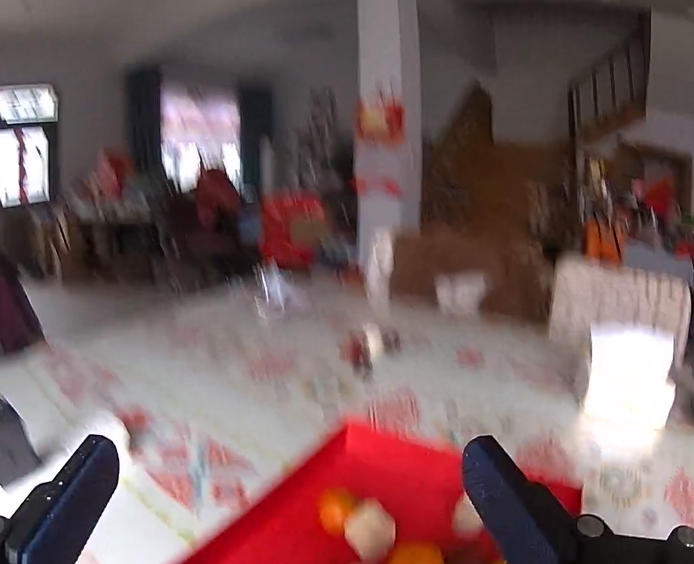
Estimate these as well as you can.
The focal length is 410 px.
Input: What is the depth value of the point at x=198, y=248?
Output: 3.344 m.
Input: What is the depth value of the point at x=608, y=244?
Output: 2.292 m.
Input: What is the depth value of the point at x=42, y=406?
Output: 0.375 m.
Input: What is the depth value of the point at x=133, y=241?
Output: 3.678 m.
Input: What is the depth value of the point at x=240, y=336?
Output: 0.639 m.
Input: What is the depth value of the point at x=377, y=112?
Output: 2.619 m.
